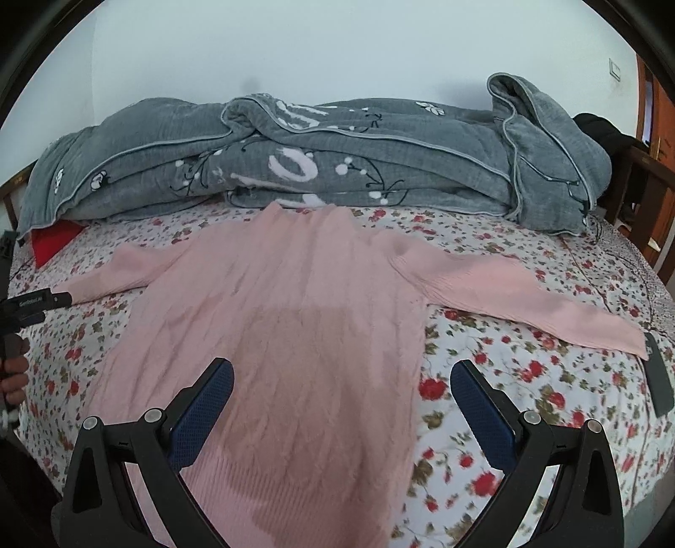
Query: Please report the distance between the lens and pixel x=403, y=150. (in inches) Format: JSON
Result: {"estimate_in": 16.7}
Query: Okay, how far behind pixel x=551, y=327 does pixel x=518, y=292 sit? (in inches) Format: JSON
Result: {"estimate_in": 1.8}
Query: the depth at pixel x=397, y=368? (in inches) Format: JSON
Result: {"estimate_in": 8.1}
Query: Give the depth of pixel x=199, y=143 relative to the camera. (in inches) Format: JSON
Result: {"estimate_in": 17.3}
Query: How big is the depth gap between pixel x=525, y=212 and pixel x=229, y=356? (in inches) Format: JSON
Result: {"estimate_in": 8.6}
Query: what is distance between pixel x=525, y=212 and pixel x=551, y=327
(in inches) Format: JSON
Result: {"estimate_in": 12.8}
